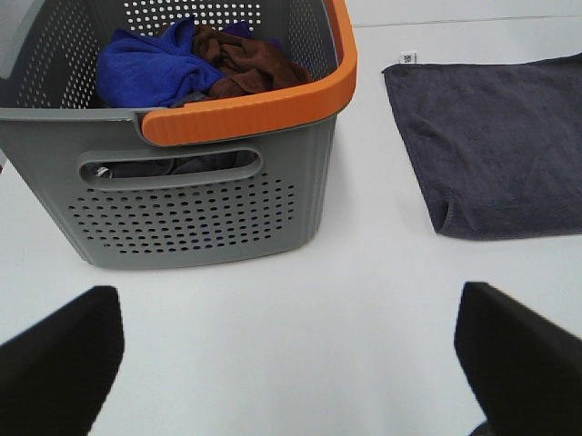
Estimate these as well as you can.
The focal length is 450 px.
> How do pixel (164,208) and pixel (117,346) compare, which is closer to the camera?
pixel (117,346)
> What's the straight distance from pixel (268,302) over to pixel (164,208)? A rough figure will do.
12 cm
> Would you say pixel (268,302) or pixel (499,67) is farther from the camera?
pixel (499,67)
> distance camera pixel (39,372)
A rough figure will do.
8 cm
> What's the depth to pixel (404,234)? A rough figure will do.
43 cm
